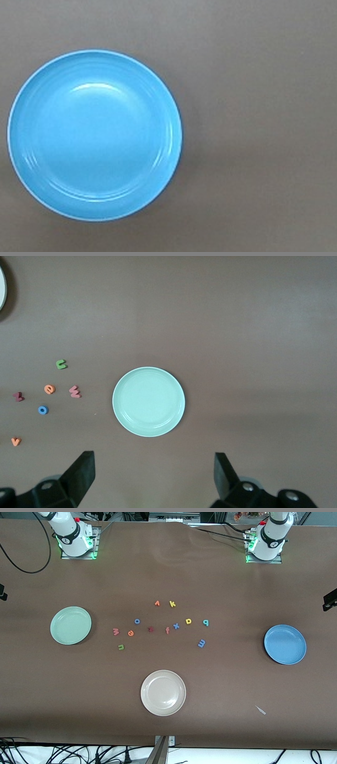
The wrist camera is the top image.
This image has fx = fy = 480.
Is the blue plate at [94, 135] more than 37 centimetres in width?
Options: No | Yes
Answer:
No
How far is the blue plate at [94, 135] from where the picture was taken?
Options: 55.8 centimetres | 112.8 centimetres | 228.3 centimetres | 27.6 centimetres
Answer:
55.8 centimetres
